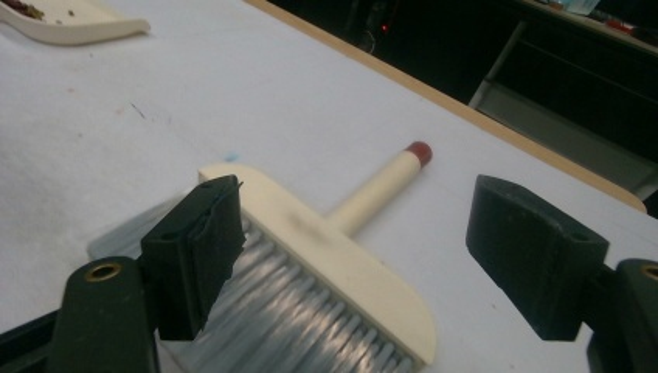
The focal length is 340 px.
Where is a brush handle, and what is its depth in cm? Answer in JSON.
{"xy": [349, 215], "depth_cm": 21.2}
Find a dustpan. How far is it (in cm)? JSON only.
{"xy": [61, 28], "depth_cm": 28.9}
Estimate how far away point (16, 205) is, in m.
0.178
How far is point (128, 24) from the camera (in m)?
0.331
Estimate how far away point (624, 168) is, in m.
1.330
